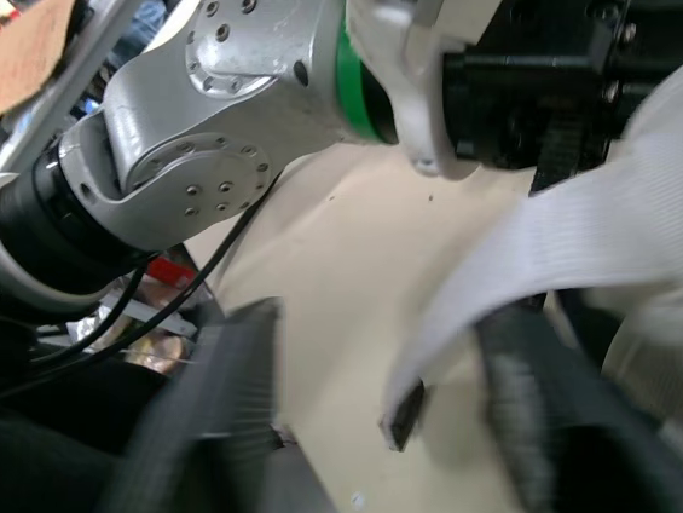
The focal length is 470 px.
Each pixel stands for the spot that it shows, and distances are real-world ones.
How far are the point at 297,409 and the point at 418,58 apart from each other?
14.6 cm

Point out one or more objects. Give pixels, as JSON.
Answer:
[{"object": "white strap", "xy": [559, 251]}]

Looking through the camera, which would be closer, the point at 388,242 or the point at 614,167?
the point at 614,167

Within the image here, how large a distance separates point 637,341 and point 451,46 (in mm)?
79

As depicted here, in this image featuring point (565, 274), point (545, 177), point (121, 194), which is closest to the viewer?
point (565, 274)

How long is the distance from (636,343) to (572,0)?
77 millimetres

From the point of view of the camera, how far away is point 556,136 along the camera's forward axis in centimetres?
11.6

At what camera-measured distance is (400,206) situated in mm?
208

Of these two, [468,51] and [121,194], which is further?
[121,194]

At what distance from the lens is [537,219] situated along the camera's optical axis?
0.096 meters

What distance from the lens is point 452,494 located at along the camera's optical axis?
141 millimetres

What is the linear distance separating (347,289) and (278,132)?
77 millimetres

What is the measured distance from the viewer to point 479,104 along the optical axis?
115 millimetres

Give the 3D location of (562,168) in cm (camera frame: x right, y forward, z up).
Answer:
(5.4, 11.4, 2.1)

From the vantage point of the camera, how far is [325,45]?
131mm

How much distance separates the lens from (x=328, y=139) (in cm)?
16.6

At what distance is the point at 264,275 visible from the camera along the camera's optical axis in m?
0.252

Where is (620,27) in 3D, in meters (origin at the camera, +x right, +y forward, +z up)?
(0.060, 0.102, 0.049)
